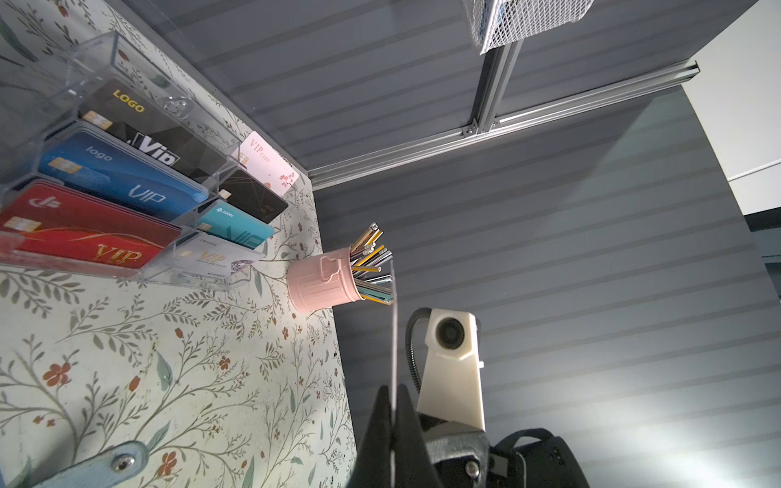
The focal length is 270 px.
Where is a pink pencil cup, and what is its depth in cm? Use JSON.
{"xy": [321, 283], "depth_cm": 45.4}
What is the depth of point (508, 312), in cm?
63.8
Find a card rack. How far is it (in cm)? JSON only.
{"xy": [77, 80], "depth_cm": 15.1}
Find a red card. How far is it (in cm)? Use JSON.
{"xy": [66, 222], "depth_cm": 16.3}
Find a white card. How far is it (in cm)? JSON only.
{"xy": [267, 166], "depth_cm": 28.7}
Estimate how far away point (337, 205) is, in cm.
74.0
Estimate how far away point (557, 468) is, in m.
0.204
